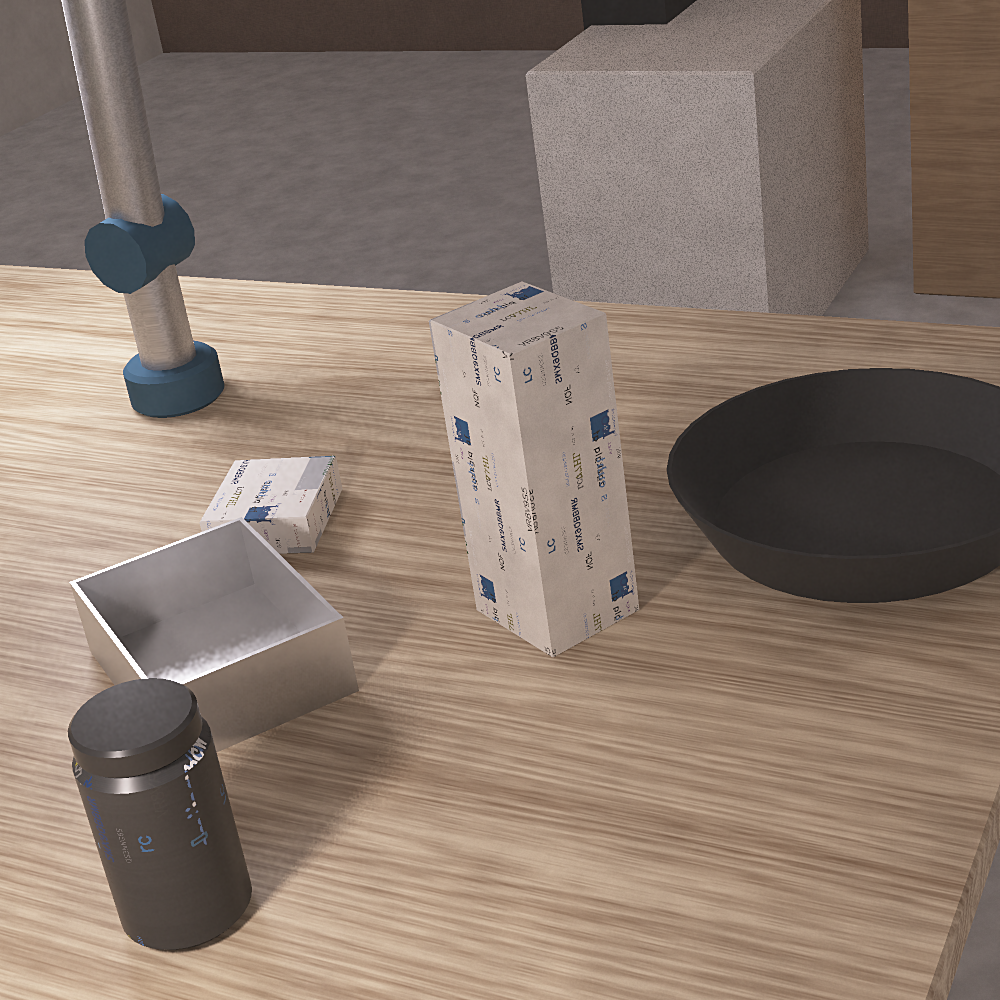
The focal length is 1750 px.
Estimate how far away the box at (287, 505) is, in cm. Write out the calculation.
True size ≈ 8.6 cm
Endpoints: (207, 509), (335, 503)
Apparent size = sqrt((335 - 207)^2 + (509 - 503)^2) = 128 px
Depth = focal length * true size / apparent size = 1750 * 8.6 / 128 = 117.6 cm
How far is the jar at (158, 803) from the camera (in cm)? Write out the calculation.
True size ≈ 12.8 cm
Endpoints: (120, 683), (202, 943)
Apparent size = sqrt((202 - 120)^2 + (943 - 683)^2) = 273 px
Depth = focal length * true size / apparent size = 1750 * 12.8 / 273 = 82.1 cm
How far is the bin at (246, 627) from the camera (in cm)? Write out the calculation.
True size ≈ 13.7 cm
Endpoints: (110, 679), (323, 598)
Apparent size = sqrt((323 - 110)^2 + (679 - 598)^2) = 228 px
Depth = focal length * true size / apparent size = 1750 * 13.7 / 228 = 105.2 cm
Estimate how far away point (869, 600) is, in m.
1.000
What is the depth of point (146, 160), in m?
1.271
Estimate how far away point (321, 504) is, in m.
1.158
